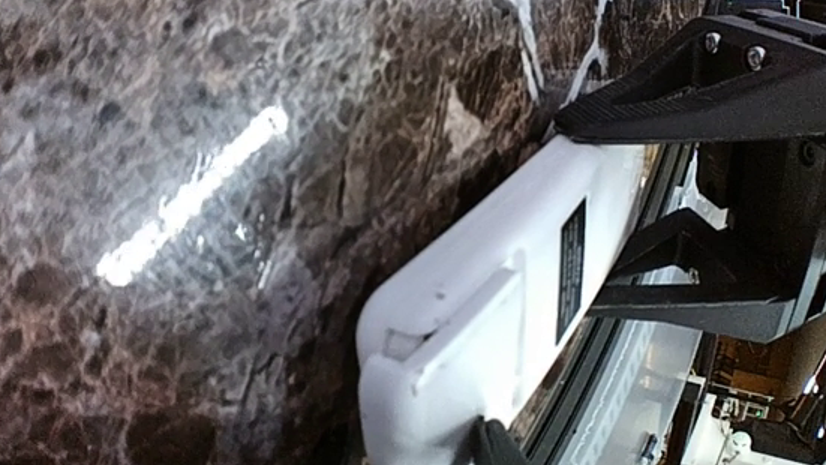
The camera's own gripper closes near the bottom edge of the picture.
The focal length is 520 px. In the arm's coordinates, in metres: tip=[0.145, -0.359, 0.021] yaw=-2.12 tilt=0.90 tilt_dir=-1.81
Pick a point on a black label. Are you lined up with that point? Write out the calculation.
Black label: at (573, 231)
Going straight down, the gripper lands at: (417, 442)
Offset right in the picture: about 0.047 m
Offset up in the picture: about 0.035 m
Picture right, in the arm's axes = (cos(yaw), sin(yaw)) = (cos(-2.12), sin(-2.12)) = (-0.522, -0.853)
Picture up, in the arm's axes = (-sin(yaw), cos(yaw)) = (0.853, -0.522)
Move = offset right * picture right + offset up * picture up = 0.047 * (-0.522, -0.853) + 0.035 * (0.853, -0.522) = (0.005, -0.058) m
Target = tip + move = (0.145, -0.359) + (0.005, -0.058) = (0.150, -0.417) m
Length of the move = sqrt(0.005^2 + (-0.058)^2) = 0.058 m
Lined up (within 0.02 m)? 0.058 >= 0.02, so no
